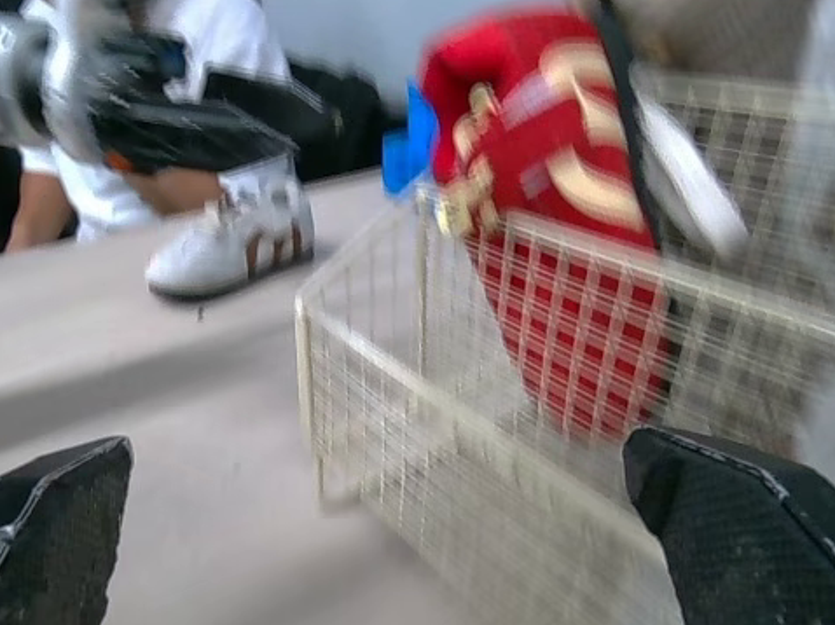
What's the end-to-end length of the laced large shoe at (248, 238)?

0.143 meters

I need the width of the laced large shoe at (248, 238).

0.066 meters

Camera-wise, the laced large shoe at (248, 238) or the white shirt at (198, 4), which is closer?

the laced large shoe

